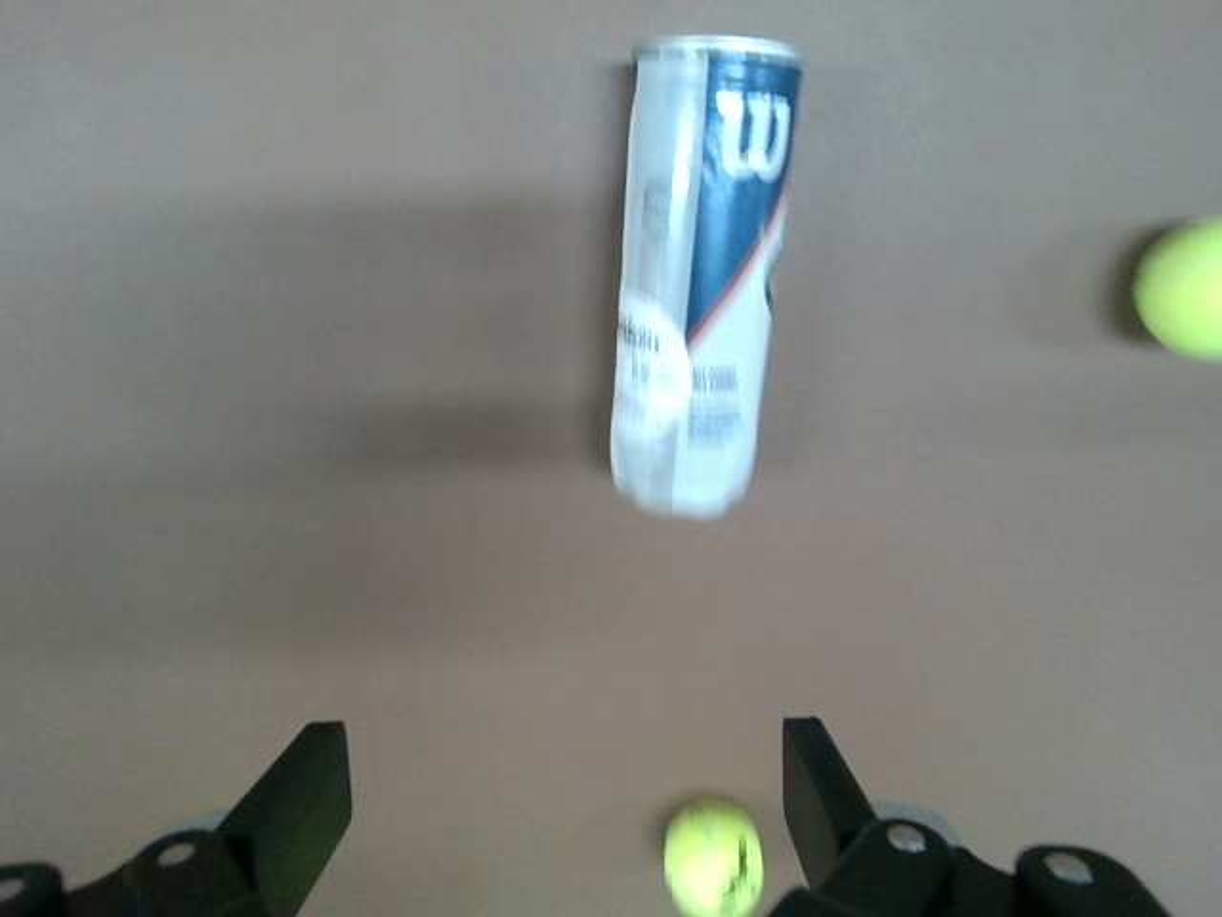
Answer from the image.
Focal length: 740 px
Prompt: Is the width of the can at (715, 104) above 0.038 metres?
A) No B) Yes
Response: B

